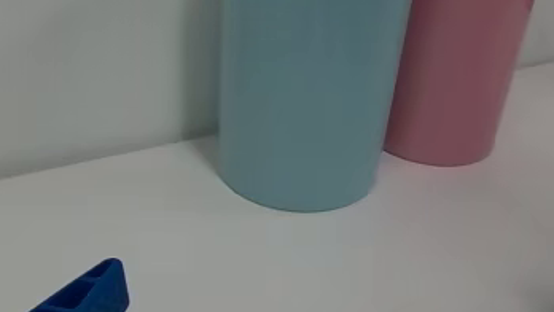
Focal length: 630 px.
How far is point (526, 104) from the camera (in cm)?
78.6
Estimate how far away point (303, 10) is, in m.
0.45
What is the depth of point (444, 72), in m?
0.58
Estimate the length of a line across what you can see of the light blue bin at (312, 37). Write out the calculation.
Real span ≈ 13.8 cm
Opposite edges: (222, 53), (394, 72)
Span in the image = √((394 − 222)² + (72 − 53)²) = 173 px
